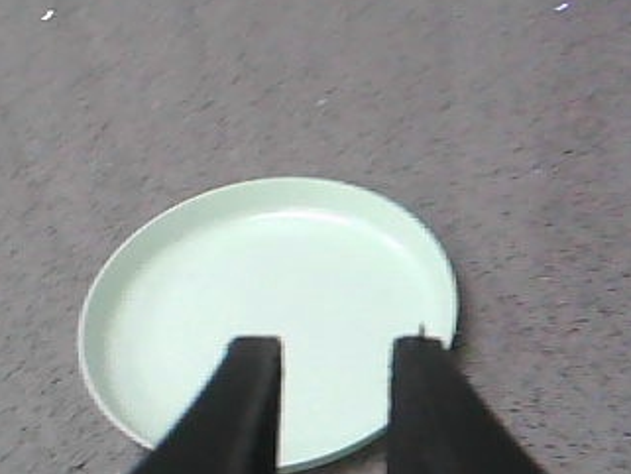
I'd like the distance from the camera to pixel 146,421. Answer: Estimated at 45.8 cm.
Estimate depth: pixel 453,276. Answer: Approximately 51.7 cm.
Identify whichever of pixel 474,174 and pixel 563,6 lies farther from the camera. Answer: That's pixel 563,6.
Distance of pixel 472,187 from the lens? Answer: It's about 56.6 cm away.
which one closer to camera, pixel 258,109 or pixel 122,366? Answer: It's pixel 122,366.
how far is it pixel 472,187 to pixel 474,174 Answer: Roughly 1.3 cm.
